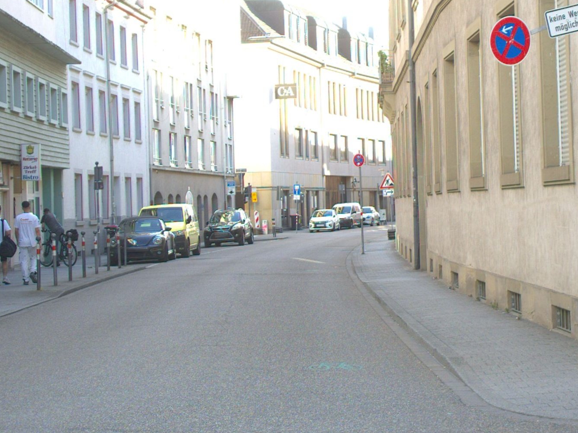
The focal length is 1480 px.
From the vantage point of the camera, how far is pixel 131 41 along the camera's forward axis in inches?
2296

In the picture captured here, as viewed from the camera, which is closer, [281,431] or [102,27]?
[281,431]

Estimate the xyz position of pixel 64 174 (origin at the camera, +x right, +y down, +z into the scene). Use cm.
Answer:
(-699, -128, 4614)

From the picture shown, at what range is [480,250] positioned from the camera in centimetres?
2287

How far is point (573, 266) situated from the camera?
15746 mm

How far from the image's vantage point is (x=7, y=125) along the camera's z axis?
120 ft

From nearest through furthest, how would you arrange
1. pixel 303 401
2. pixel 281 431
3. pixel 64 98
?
1. pixel 281 431
2. pixel 303 401
3. pixel 64 98

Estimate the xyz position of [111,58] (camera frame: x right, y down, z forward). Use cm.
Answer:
(-650, -577, 5445)

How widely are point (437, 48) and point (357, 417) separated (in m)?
20.9

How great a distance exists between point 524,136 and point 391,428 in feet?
31.9

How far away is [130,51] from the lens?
58.0m

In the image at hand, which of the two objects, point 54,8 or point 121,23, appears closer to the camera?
point 54,8

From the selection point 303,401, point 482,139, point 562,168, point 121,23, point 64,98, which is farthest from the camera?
point 121,23

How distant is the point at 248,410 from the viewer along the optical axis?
1099 cm

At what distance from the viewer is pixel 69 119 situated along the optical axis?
150 ft

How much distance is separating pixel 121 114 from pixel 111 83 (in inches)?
70.4

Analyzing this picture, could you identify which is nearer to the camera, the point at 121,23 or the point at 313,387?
the point at 313,387

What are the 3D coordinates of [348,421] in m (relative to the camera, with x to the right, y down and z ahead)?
(0.42, 1.44, 10.49)

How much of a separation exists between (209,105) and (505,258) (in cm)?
5480

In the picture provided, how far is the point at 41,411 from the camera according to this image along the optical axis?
1095 centimetres

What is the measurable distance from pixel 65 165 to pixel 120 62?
11905 millimetres

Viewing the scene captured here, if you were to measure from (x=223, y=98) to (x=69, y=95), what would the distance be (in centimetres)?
3228

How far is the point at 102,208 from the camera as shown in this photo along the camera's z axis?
171ft
